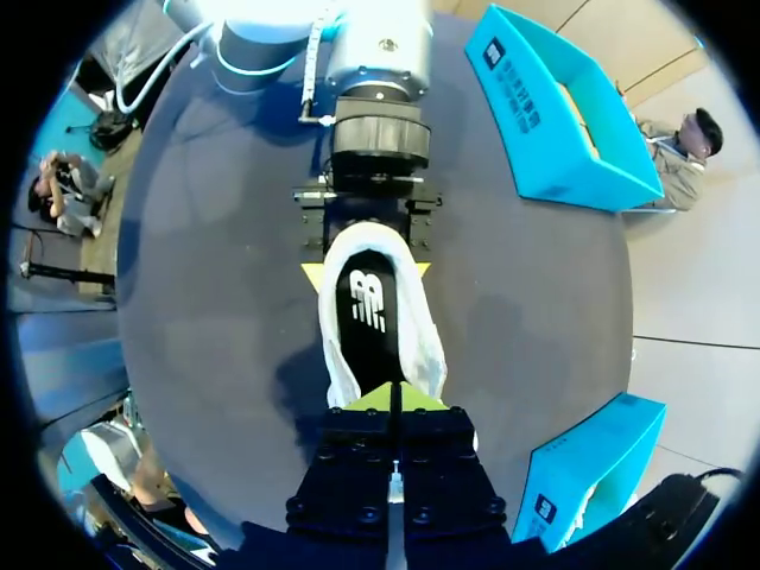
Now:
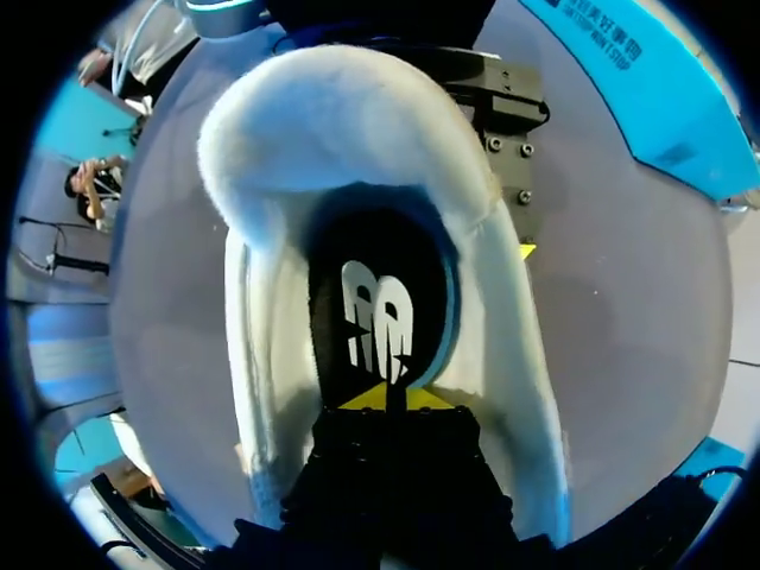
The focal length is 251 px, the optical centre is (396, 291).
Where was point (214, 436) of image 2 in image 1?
[243, 394]
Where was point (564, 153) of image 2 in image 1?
[462, 203]
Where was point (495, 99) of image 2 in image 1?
[416, 203]
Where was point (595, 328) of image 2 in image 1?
[477, 302]
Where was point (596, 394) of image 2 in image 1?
[484, 341]
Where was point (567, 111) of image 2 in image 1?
[472, 170]
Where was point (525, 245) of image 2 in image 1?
[424, 263]
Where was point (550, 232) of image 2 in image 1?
[446, 251]
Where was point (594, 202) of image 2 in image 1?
[478, 232]
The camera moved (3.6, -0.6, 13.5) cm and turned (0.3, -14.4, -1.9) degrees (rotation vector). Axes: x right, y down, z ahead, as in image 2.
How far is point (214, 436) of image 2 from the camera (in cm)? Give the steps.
Same point in image 1: (243, 394)
Lens distortion: too large to triangulate
Depth by eye: about 14.7 cm
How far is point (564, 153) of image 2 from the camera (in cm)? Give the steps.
Same point in image 1: (462, 203)
Lens distortion: too large to triangulate
Depth by eye: about 13.2 cm
